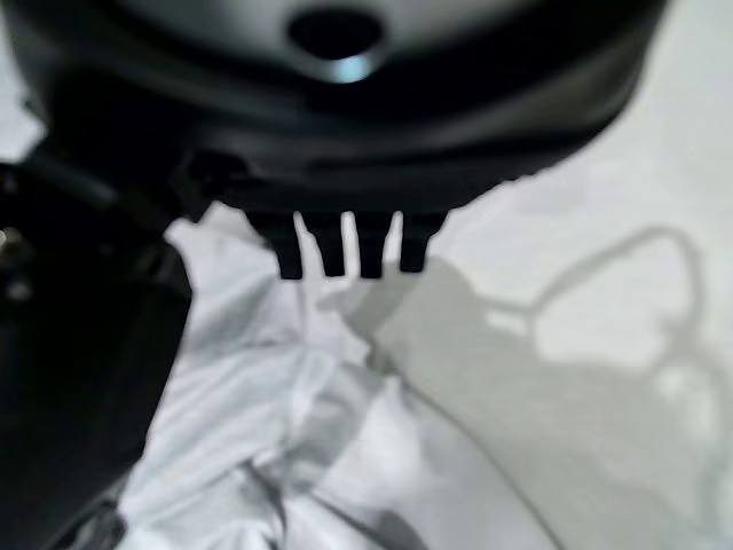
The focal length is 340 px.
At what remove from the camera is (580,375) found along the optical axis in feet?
0.592

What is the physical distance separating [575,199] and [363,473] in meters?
0.198

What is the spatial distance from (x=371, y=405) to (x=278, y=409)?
0.050 meters

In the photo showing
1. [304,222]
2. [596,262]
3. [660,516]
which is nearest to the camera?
[304,222]

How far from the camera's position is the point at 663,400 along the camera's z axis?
6.33 inches

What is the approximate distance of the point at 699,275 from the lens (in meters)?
0.168

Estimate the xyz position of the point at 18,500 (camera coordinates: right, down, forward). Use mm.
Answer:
(-46, 28, 44)

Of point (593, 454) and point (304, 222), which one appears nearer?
point (304, 222)

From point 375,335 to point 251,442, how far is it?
101mm

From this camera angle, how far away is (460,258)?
0.240 m

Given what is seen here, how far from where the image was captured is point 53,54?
1.67 inches

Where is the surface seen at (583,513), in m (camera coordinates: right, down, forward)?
(0.102, 0.107, 0.162)

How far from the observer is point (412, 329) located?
0.779 feet

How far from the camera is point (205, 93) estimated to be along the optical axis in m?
0.044

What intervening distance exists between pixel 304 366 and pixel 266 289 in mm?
53

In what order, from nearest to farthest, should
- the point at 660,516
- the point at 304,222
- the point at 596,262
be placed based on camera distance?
the point at 304,222 → the point at 660,516 → the point at 596,262

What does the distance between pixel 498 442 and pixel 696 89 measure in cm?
22.7

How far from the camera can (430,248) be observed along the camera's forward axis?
0.256 m

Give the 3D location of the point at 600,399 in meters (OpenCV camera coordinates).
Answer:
(0.117, 0.056, 0.173)

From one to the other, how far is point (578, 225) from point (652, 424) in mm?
110

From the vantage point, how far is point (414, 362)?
227mm

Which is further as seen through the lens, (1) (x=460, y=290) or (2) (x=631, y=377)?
(1) (x=460, y=290)
